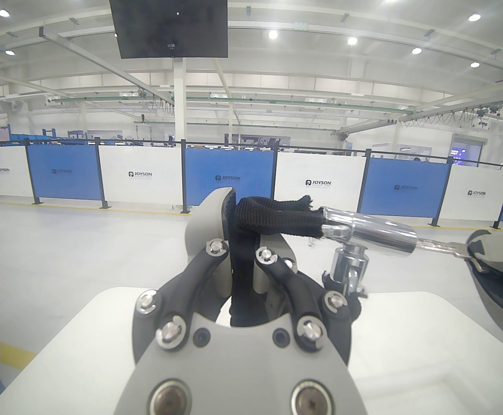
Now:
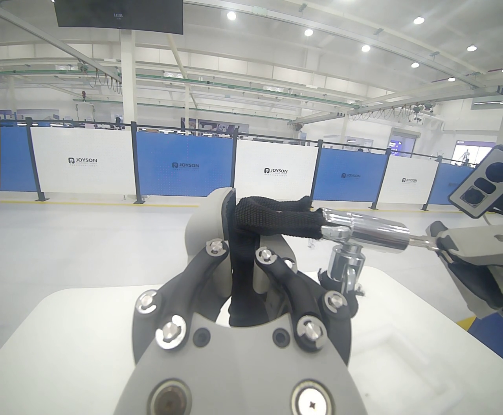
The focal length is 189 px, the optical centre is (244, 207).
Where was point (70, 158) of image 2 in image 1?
[129, 172]
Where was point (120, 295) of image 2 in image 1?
hidden
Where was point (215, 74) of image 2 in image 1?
[257, 91]
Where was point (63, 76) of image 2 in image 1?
[126, 101]
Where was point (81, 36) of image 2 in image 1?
[141, 66]
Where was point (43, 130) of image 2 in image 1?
[108, 148]
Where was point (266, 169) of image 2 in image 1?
[308, 181]
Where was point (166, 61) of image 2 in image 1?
[213, 84]
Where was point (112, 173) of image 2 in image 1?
[164, 185]
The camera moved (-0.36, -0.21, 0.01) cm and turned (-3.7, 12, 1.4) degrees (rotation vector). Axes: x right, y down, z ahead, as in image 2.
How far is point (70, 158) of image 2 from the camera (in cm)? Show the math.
Same point in image 1: (129, 172)
Lens distortion: too large to triangulate
Estimated depth ≈ 252.5 cm
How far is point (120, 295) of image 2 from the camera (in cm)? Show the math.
Same point in image 1: hidden, so can't triangulate
Estimated depth ≈ 44.9 cm
